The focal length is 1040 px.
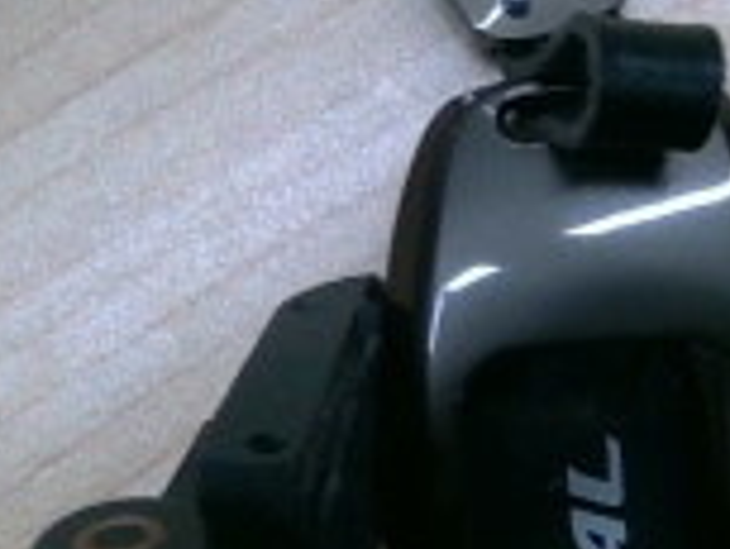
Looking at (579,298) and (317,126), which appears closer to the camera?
(579,298)

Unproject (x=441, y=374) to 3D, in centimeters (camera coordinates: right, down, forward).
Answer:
(0.6, 0.8, 8.4)

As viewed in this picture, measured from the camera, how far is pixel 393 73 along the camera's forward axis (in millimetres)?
110

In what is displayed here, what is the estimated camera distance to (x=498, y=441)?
0.274 feet

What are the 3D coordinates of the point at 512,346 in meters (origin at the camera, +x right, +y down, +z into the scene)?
(0.012, 0.006, 0.082)

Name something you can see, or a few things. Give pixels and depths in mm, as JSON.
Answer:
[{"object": "dark key fob", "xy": [603, 517], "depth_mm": 82}]

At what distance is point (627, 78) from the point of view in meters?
0.073

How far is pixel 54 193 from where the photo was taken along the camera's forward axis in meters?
0.115

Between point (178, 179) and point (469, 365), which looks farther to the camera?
point (178, 179)

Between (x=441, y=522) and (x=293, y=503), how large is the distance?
0.75 inches

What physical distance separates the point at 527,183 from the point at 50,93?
0.058 meters

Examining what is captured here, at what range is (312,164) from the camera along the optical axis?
0.365 feet

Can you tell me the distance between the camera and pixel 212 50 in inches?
4.44

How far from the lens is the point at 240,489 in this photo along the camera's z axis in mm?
70

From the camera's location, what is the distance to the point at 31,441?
11.6 cm
